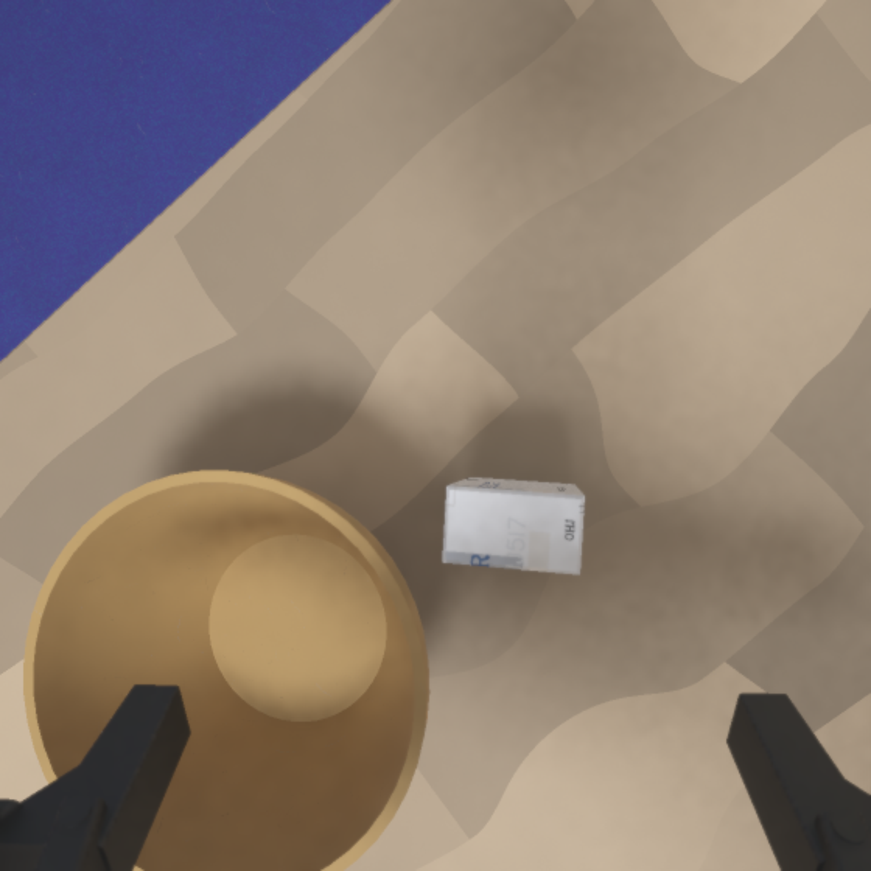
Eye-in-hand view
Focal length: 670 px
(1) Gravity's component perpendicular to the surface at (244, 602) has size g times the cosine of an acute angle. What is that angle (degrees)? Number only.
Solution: 0
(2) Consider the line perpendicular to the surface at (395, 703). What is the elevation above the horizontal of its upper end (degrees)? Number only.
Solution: 24
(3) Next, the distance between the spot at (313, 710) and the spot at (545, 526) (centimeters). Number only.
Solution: 11
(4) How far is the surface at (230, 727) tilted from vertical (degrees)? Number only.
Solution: 29
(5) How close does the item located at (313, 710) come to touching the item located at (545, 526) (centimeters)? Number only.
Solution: 1
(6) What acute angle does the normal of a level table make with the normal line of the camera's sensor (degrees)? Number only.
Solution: 9
